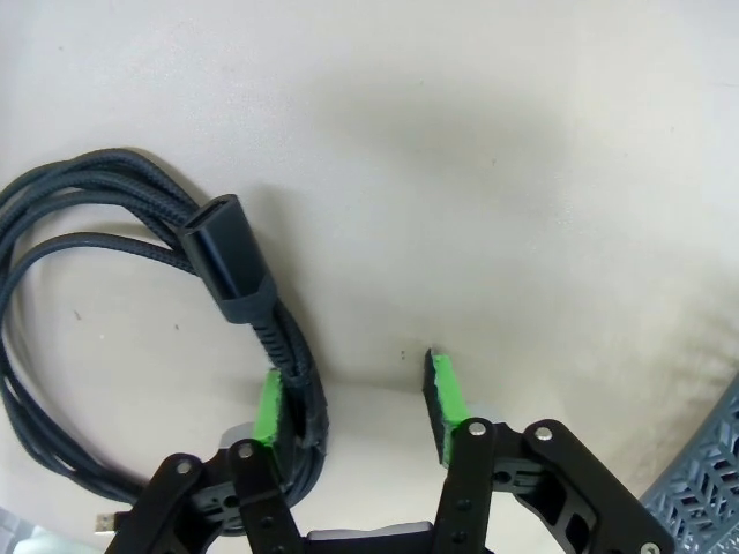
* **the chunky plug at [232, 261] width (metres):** 0.017
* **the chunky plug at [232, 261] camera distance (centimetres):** 10.0
